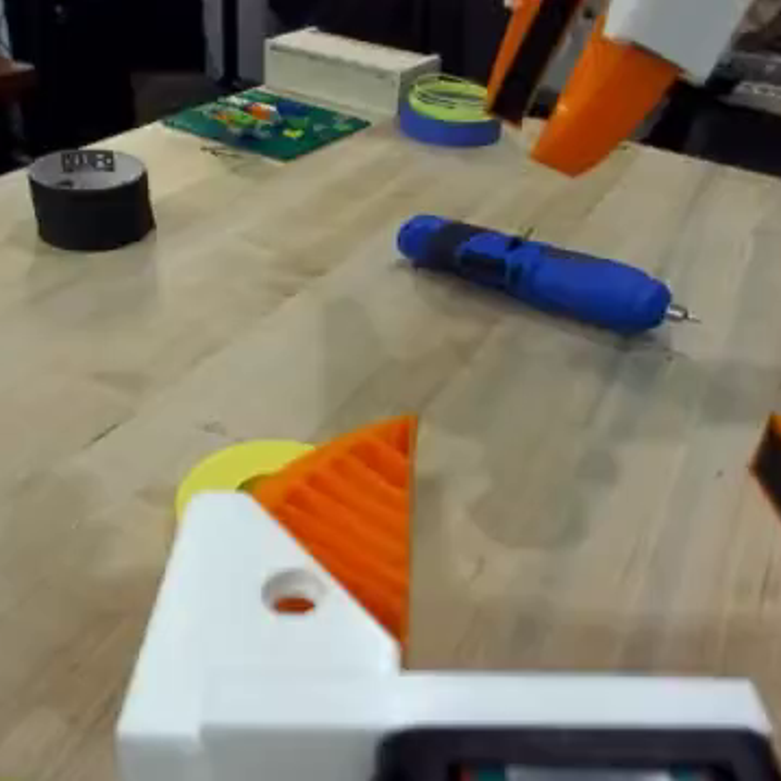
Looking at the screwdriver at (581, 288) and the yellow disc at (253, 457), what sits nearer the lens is the yellow disc.
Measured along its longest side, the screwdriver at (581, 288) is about 9.2 in.
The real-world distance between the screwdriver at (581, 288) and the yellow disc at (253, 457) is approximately 10.8 in.
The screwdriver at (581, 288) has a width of 1.8 in.
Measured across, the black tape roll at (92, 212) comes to 3.2 in.
